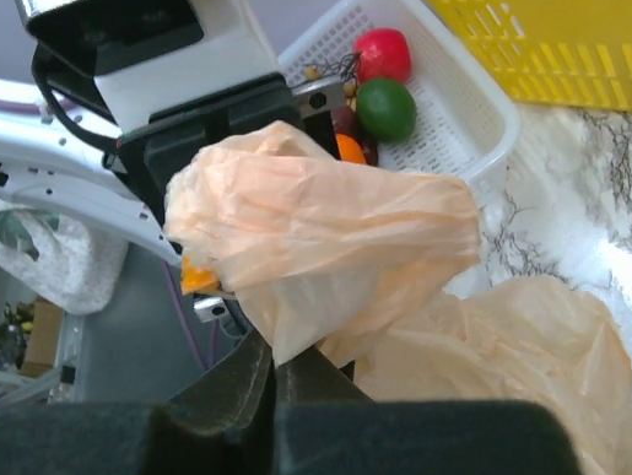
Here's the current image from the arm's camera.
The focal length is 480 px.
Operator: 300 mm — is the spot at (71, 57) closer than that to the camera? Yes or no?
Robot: Yes
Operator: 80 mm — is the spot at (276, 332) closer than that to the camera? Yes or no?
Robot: No
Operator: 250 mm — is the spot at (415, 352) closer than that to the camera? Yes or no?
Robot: Yes
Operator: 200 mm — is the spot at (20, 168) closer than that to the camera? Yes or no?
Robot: No
